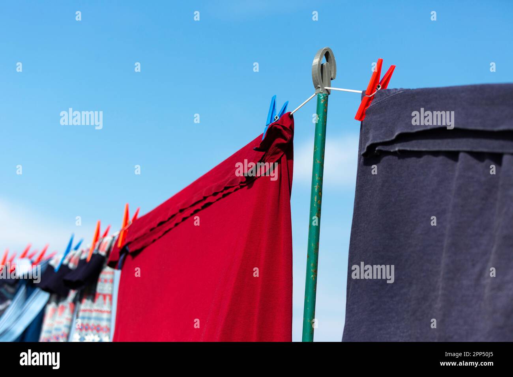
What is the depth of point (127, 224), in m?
2.457
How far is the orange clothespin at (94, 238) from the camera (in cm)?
264.8
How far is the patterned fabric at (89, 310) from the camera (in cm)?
267.4
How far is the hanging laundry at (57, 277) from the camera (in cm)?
272.9
